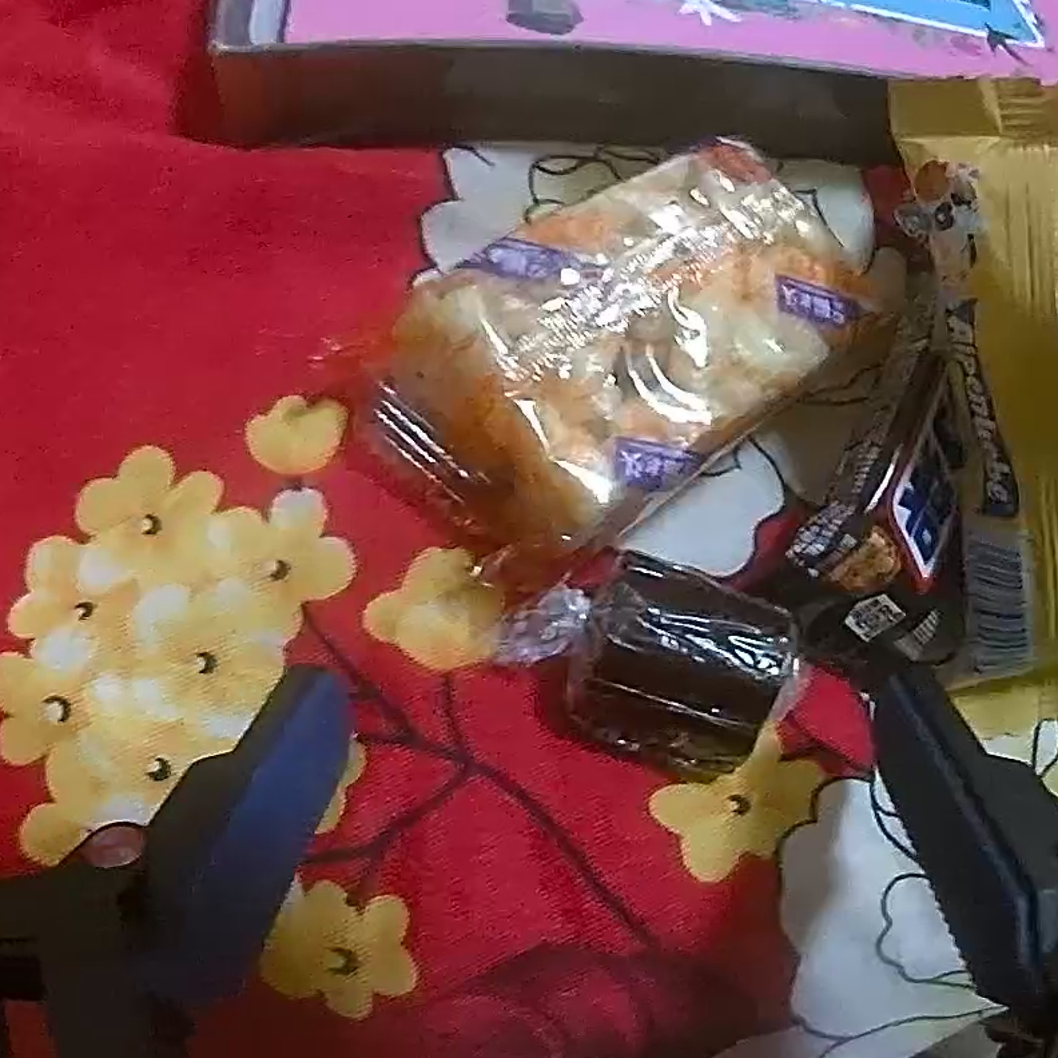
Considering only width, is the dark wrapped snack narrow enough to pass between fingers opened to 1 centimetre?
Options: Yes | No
No
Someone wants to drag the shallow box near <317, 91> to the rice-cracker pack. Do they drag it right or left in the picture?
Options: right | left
right
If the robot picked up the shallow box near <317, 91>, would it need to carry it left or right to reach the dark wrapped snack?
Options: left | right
right
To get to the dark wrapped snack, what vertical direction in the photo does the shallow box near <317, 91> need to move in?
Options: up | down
down
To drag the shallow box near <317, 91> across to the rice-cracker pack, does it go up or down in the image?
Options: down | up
down
